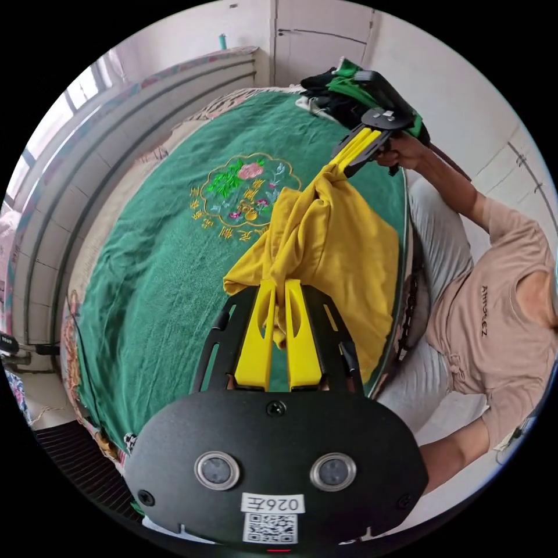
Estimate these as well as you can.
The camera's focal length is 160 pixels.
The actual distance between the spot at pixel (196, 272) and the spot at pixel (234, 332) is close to 10in.
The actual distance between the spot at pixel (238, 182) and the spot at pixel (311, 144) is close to 10in.
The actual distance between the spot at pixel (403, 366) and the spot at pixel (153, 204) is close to 31in.
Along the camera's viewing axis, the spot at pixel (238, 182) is 13in out.
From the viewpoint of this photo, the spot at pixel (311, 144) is 15in away.
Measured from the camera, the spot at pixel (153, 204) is 12in away.
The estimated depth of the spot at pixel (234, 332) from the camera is 3in.
